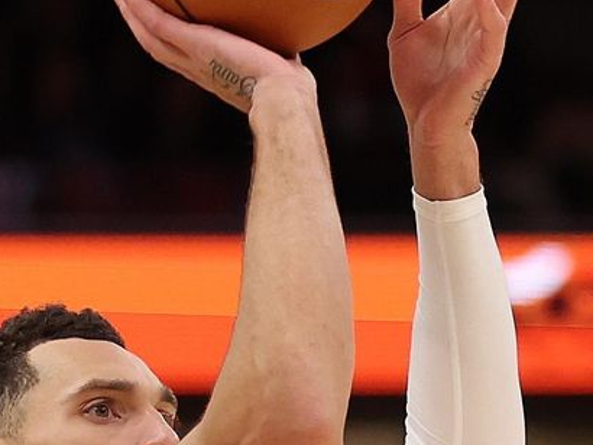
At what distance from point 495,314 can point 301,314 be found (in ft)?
3.79

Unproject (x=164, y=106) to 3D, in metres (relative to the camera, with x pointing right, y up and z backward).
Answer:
(-0.60, 0.52, -18.07)

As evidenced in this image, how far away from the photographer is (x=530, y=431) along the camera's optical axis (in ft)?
57.4

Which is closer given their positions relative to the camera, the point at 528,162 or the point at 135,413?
the point at 135,413

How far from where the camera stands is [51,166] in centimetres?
1718

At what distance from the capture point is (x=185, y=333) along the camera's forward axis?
49.1ft

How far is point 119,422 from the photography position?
17.8ft

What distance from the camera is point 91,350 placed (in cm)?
563

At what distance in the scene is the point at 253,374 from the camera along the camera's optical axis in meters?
4.25

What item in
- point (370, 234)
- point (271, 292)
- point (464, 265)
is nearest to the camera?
point (271, 292)

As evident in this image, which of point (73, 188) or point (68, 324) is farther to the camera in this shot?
point (73, 188)

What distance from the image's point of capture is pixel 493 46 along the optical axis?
517cm

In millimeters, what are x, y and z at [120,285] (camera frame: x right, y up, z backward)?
(-653, -234, -14926)

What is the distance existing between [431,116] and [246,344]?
3.53 feet

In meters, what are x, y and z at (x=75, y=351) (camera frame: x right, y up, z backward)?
(-0.31, -0.18, -5.62)

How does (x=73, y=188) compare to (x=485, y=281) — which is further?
(x=73, y=188)

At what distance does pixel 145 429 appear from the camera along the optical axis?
5.42 meters

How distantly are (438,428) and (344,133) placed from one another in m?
12.1

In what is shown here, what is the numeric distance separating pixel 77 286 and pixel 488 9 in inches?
386

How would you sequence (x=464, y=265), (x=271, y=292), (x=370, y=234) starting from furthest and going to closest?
(x=370, y=234) > (x=464, y=265) > (x=271, y=292)

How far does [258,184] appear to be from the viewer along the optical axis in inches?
175

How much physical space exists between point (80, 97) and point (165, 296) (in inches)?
128

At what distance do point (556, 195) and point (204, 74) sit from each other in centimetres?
1247
